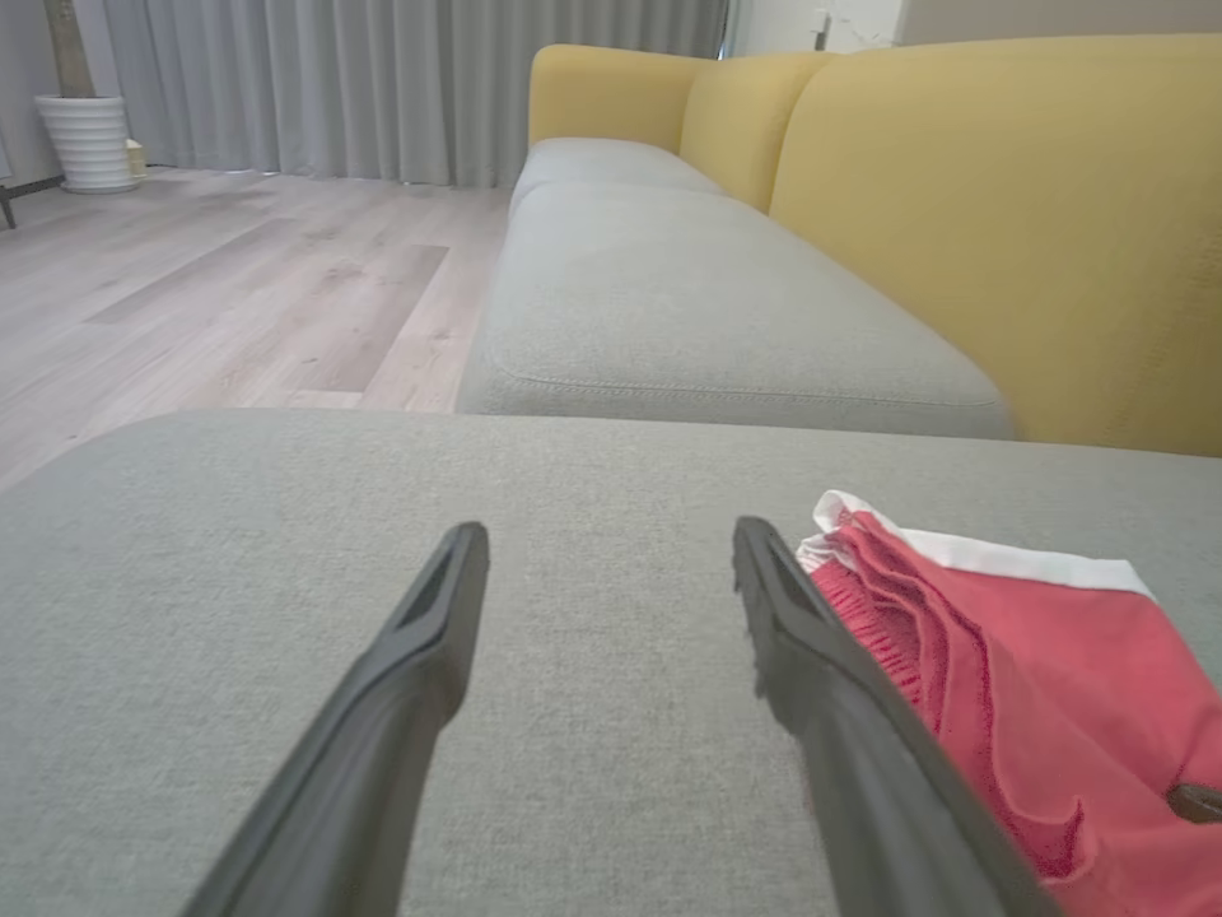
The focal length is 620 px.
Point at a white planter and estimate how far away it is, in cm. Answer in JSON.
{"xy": [88, 129], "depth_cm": 244.4}
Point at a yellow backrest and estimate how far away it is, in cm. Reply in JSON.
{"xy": [1123, 201], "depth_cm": 55.2}
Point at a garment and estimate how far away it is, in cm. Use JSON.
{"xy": [1067, 734], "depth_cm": 17.4}
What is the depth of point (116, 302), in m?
1.523
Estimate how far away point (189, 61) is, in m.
2.990
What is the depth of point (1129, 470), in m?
0.407
